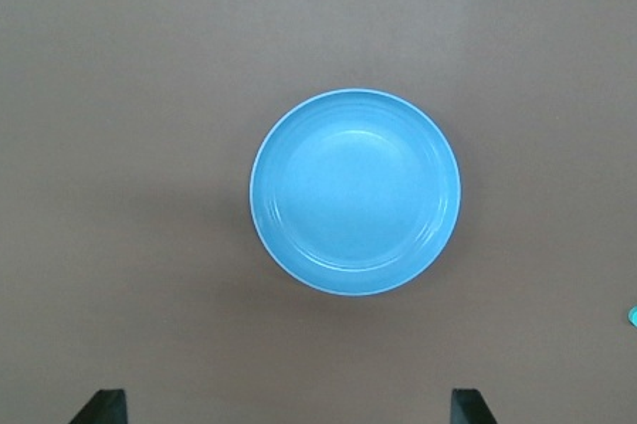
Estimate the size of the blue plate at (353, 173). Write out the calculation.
Physical size ≈ 19.7 cm
Edges: (250, 192), (460, 192)
Size in pixels = 460 - 250 = 210 px
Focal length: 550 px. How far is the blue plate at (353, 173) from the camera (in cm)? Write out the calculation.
Distance from the camera = focal length × physical size / size in pixels = 550 × 19.7 / 210 = 51.6 cm
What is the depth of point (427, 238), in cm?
53.1
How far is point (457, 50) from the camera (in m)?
0.514
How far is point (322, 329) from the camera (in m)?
0.564
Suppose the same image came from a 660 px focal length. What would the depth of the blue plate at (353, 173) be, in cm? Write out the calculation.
Distance from the camera = focal length × physical size / size in pixels = 660 × 19.7 / 210 = 61.9 cm
